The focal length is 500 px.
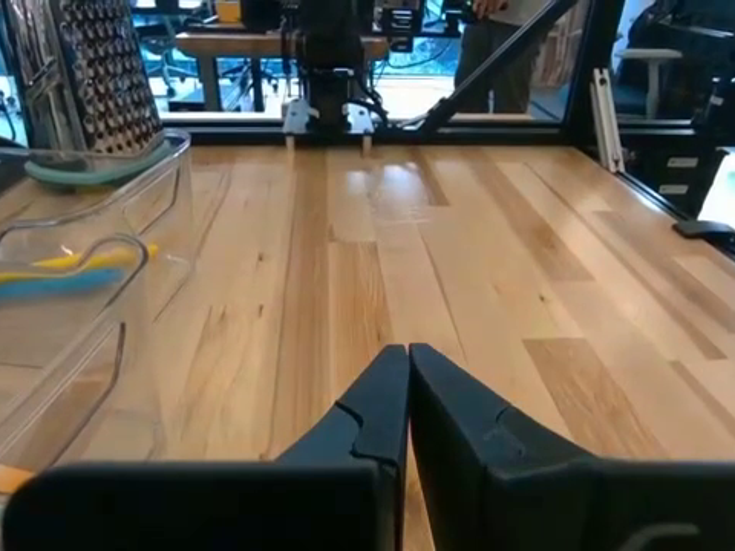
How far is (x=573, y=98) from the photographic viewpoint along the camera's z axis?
692 millimetres

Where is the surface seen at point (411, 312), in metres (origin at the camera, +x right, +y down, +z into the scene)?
(0.032, 0.027, 0.361)

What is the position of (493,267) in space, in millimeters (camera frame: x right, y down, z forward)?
(107, -7, 422)

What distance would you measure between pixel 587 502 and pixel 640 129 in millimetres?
831

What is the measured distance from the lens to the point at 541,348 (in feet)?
1.085

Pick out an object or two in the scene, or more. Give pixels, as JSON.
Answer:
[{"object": "blue spoon", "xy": [63, 285]}]

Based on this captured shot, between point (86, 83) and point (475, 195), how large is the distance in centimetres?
42.1

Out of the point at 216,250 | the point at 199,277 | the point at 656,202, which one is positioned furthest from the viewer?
the point at 656,202

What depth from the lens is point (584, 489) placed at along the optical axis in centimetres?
3.7

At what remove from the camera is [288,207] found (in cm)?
51.4

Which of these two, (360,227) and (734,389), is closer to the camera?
(734,389)

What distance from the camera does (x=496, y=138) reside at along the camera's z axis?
2.349ft

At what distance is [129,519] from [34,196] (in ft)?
1.969

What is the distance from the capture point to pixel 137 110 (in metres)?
0.555

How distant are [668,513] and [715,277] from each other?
1.532ft

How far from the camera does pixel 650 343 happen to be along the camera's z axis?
33.9cm

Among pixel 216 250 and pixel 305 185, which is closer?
pixel 216 250

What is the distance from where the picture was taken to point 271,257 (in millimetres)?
425
